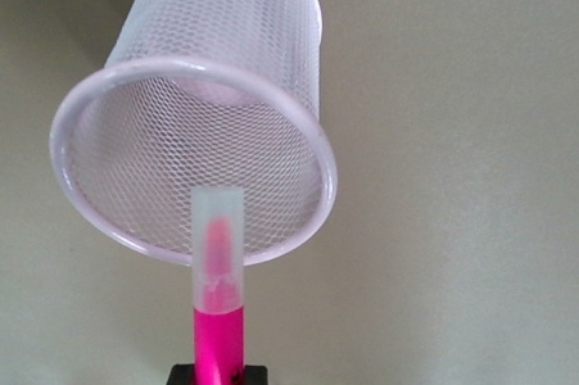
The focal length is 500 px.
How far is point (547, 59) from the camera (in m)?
0.215
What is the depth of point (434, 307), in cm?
37.6
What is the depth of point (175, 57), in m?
0.124
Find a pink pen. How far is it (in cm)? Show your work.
Location: (215, 204)
Edges: (195, 348), (243, 348)
Apparent span = 243 - 195 = 48 px
Actual span: about 1.4 cm
Distance from the camera = focal length * actual span / apparent span = 500 * 1.4 / 48 = 14.6 cm
